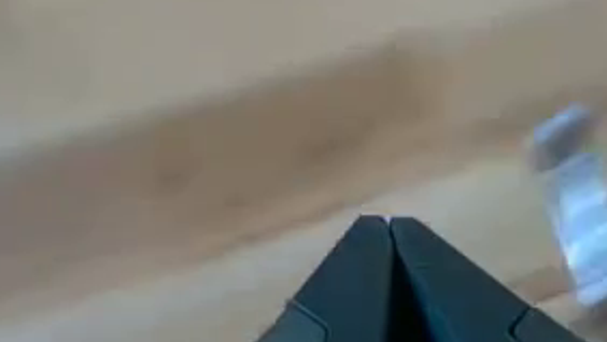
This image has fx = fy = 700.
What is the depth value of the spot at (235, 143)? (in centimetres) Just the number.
19.8
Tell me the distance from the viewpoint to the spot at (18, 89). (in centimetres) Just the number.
19.1
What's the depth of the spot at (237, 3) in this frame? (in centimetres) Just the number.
19.9
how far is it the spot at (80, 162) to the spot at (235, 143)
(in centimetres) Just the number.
4.2
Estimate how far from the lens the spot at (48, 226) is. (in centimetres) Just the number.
19.1
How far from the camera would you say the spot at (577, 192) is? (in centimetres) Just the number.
20.9
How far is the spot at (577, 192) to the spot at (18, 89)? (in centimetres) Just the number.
16.4
